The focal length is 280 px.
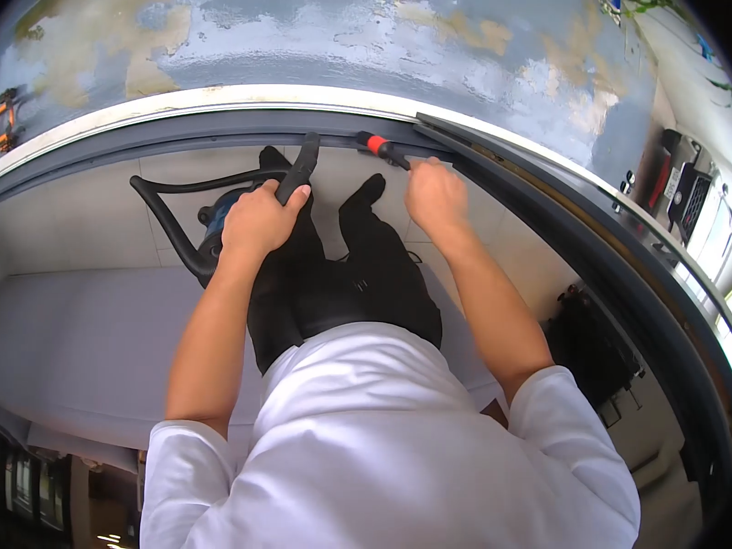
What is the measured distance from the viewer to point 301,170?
38.7 centimetres

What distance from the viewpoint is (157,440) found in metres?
0.200

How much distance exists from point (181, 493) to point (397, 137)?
0.645 metres

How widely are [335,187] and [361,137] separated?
2.298 feet

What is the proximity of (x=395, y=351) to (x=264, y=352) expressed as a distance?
0.250m

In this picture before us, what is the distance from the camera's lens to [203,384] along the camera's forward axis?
255mm

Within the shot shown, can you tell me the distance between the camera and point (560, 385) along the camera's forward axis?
0.767ft

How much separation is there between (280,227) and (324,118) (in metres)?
0.299

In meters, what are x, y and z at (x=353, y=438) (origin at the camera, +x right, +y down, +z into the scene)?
(-0.008, 0.131, 0.198)

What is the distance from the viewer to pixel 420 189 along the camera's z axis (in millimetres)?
345

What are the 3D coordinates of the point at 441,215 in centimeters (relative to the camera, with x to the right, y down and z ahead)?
(9.5, -7.5, 33.9)

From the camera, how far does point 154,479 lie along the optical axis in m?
0.154

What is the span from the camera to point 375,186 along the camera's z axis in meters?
1.121

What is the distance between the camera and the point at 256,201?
1.078 feet

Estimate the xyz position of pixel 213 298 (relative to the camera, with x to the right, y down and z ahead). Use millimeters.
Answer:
(-169, 26, 278)

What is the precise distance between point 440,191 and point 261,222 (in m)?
0.226

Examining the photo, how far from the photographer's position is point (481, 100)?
1.141m
